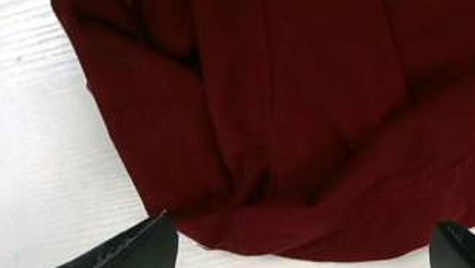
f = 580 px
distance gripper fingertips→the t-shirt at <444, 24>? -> The fingertips are 16.6 cm from the t-shirt at <444, 24>.
